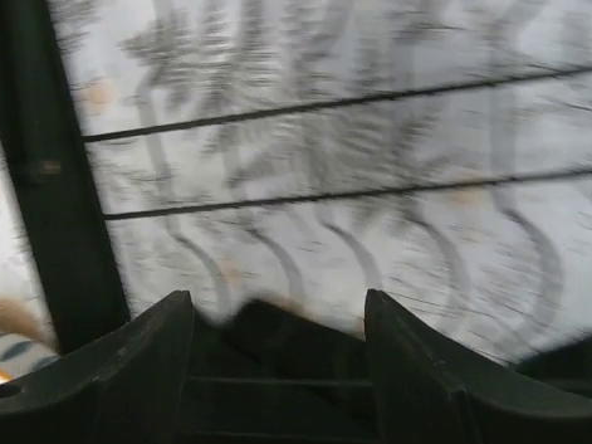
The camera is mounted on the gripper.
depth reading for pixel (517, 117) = 20.3 centimeters
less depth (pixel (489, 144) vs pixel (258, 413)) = pixel (489, 144)
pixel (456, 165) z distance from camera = 21.3 centimeters
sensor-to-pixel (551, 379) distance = 23.5 centimeters
